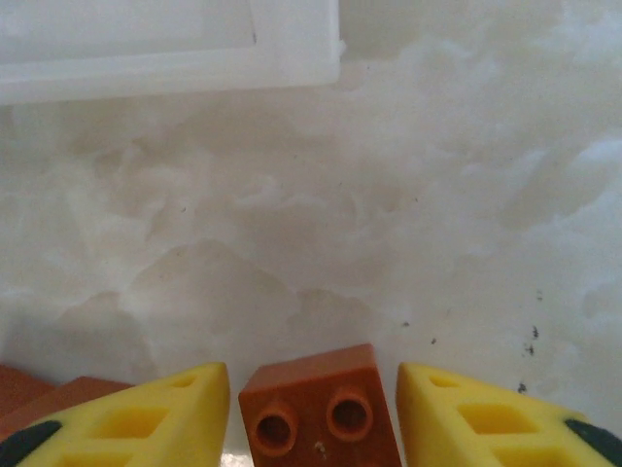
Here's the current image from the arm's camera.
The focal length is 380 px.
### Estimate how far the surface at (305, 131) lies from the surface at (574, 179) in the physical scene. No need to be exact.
~70 millimeters.

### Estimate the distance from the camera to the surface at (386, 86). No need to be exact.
~101 millimeters.

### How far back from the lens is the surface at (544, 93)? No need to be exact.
~97 millimeters.

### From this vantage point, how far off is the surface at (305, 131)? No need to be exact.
~104 millimeters.

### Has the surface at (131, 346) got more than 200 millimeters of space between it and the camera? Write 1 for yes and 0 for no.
0

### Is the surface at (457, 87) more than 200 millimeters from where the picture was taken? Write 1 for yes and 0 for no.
0

